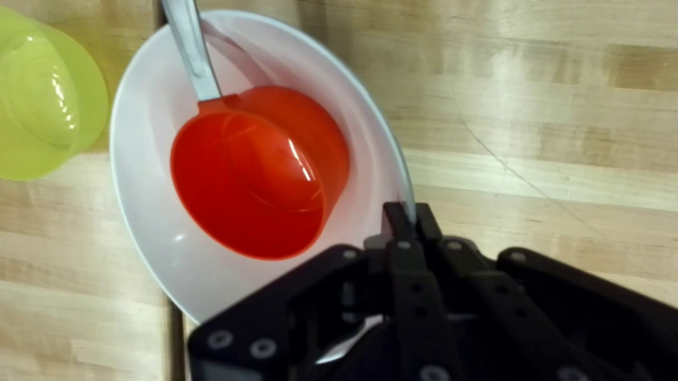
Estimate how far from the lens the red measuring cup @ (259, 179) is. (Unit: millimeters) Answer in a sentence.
Looking through the camera, the red measuring cup @ (259, 179) is about 242 mm away.
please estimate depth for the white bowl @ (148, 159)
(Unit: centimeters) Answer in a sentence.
The distance between the lens and the white bowl @ (148, 159) is 22.5 cm.
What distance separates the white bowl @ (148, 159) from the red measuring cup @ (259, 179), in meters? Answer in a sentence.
The distance from the white bowl @ (148, 159) to the red measuring cup @ (259, 179) is 0.064 m.
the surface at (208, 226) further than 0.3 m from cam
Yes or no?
No
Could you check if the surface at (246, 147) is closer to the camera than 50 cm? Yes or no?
Yes
